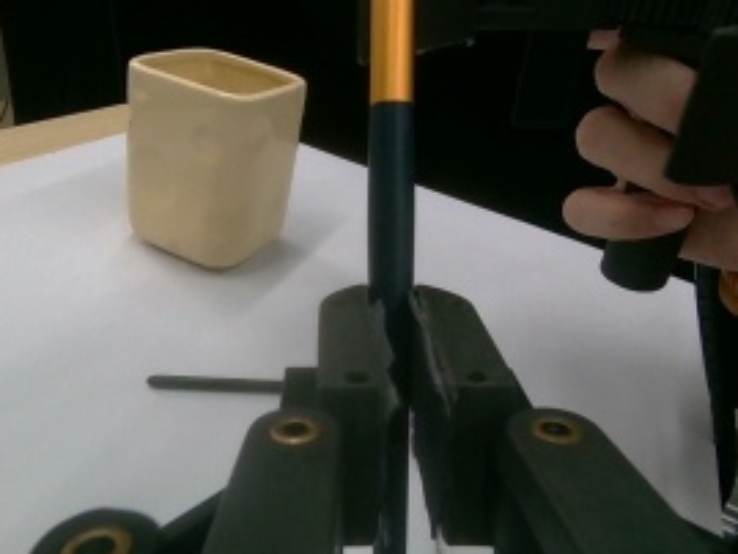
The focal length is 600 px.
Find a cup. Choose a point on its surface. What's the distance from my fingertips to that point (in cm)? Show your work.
Where the fingertips would meet: at (386, 338), depth ≈ 11.4 cm
Cup: at (215, 102), depth ≈ 30.7 cm
Forward = object depth - fingertip depth = 30.7 - 11.4 = 19.3 cm
Right of the fingertips ≈ -7.2 cm
Down from the fingertips ≈ -10.9 cm
Total distance = √(forward² + right² + down²) = √(19.3² + (-7.2)² + (-10.9)²) = 23.3 cm
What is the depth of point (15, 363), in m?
0.272
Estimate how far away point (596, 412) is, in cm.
32.7
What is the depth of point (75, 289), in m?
0.325
